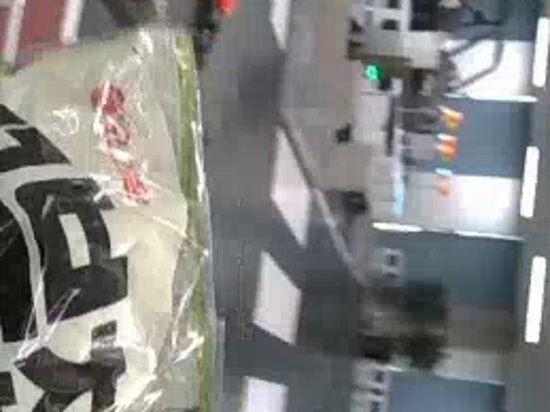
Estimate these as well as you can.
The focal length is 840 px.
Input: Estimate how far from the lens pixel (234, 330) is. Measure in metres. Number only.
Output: 4.93
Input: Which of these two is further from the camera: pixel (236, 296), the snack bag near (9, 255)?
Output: pixel (236, 296)
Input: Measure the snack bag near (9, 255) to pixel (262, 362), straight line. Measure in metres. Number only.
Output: 5.54
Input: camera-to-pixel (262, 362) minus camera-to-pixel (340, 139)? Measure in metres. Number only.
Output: -1.02
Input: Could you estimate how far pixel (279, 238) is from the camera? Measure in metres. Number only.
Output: 5.73
